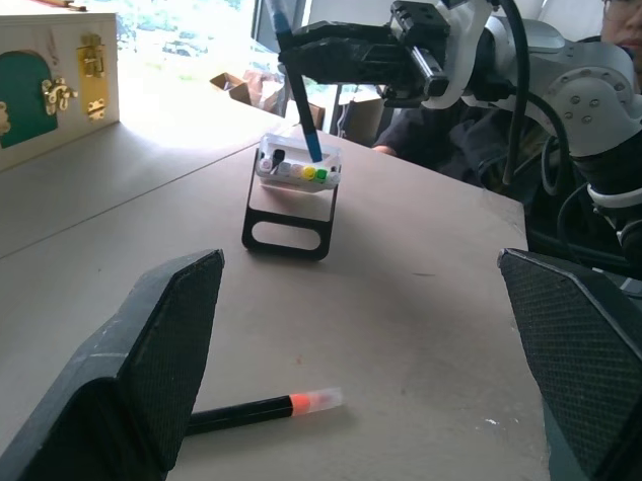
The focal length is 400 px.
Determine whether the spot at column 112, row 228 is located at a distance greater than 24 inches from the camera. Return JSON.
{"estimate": false}
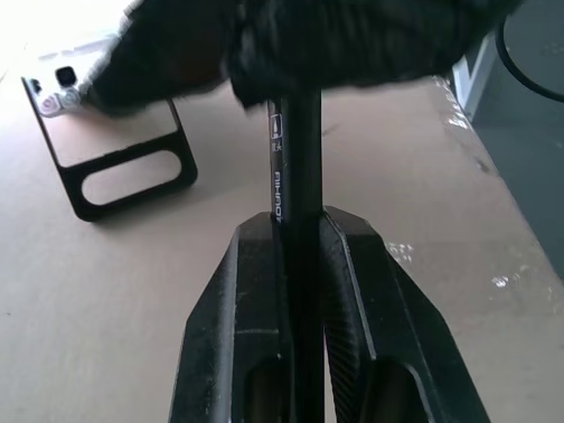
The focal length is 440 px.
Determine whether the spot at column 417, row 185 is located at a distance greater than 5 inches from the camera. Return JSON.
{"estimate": true}
